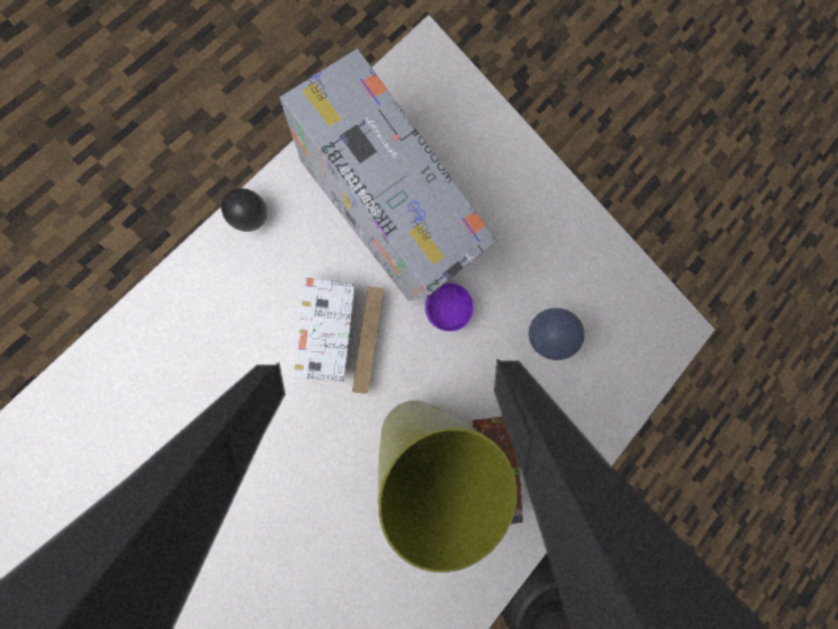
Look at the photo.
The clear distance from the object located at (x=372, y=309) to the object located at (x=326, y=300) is 1.0 centimeters.
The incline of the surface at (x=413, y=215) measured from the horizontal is 0 degrees.
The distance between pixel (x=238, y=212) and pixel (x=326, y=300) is 10.9 centimeters.
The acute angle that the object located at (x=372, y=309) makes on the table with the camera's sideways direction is 82 degrees.
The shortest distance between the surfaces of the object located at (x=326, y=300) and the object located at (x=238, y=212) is 6.6 centimeters.
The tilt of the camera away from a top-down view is 11 degrees.
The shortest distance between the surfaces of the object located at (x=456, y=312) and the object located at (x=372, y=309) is 4.6 centimeters.
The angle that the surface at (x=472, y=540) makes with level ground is 87 degrees.
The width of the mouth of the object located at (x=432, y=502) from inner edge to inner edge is 9.3 centimeters.
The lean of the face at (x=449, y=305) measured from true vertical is 90 degrees.
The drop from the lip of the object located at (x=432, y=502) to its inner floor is 14.0 centimeters.
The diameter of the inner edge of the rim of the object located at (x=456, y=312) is 4.8 centimeters.
